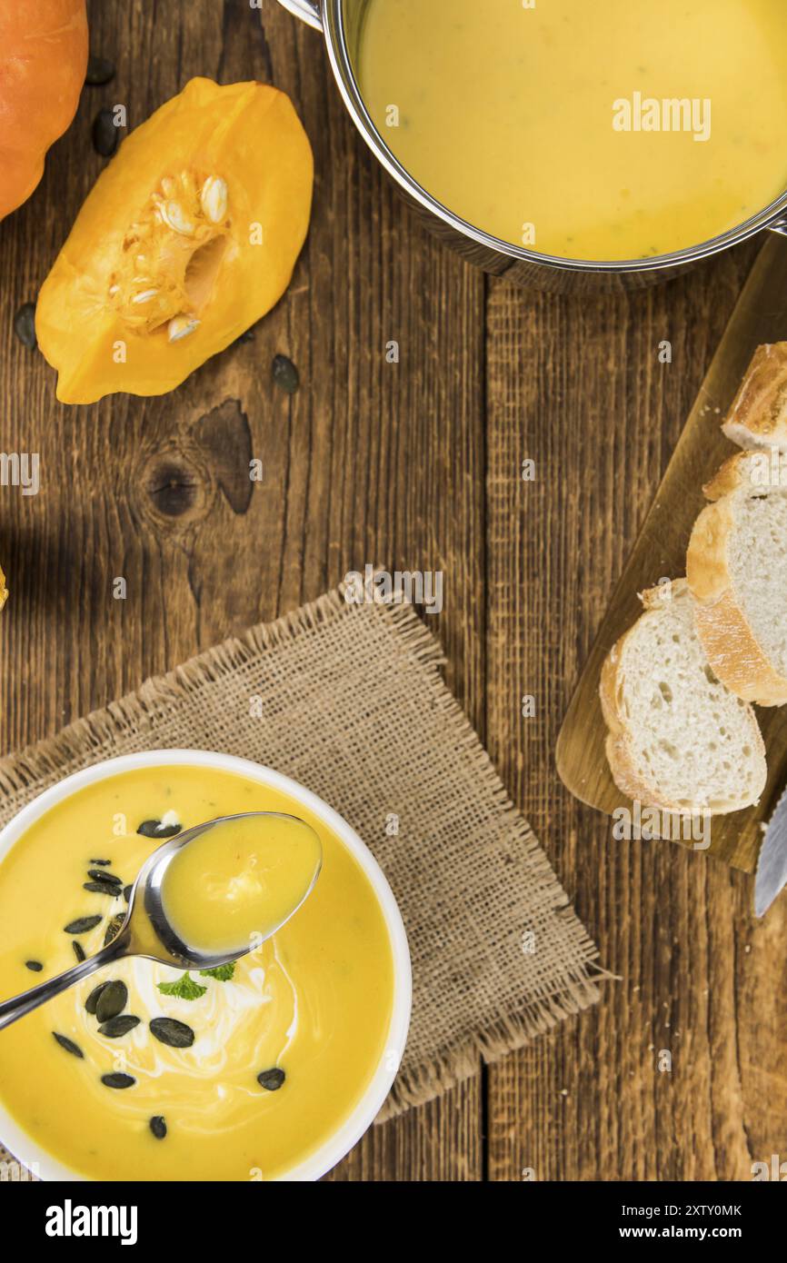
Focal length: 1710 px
- I'd like the distance from the camera to the halved pumpkin at pixel x=180, y=243. Measure in m. Round it. Answer in JSON.
- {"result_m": 0.58}
- Can you tell how far the bread slice at pixel x=676, y=718 is from the camera (m)? Round it. Answer in JSON.
- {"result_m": 0.62}
- how far is it the soup on spoon at pixel x=239, y=881 to the pumpkin seed cavity at pixel x=174, y=255
Measure in m. Round it. Answer in JSON.
- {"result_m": 0.21}
- Where along the depth axis is the pumpkin seed cavity at pixel x=174, y=255, counting from the camera (m)? Round it. Answer in JSON.
- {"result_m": 0.58}
